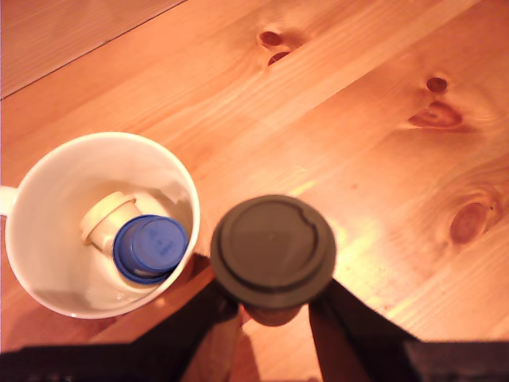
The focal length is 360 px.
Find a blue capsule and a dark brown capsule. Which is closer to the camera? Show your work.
Blue capsule: at (149, 247), depth ~ 15.4 cm
Dark brown capsule: at (274, 251), depth ~ 8.6 cm
Depths: 8.6 < 15.4
Closer to the camera: dark brown capsule
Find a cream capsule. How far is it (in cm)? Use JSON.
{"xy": [107, 220], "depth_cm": 19.1}
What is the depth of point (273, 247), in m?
0.09
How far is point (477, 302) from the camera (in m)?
0.23
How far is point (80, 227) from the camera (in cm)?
19.6
